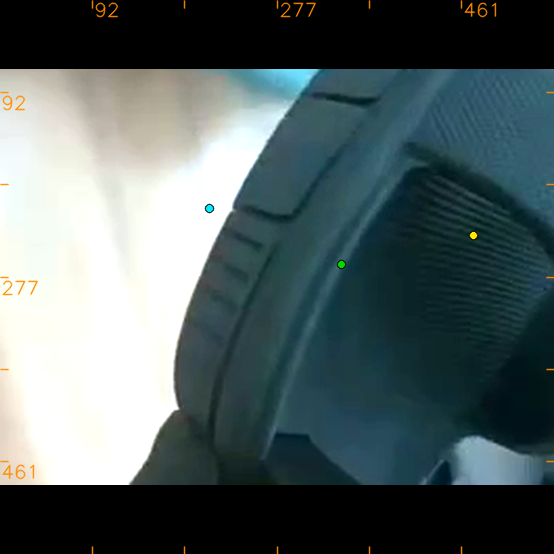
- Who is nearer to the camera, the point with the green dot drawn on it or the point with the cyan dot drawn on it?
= point with the green dot drawn on it
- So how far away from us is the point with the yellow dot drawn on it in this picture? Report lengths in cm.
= 13.1
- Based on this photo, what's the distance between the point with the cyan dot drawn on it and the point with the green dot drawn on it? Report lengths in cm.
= 26.5
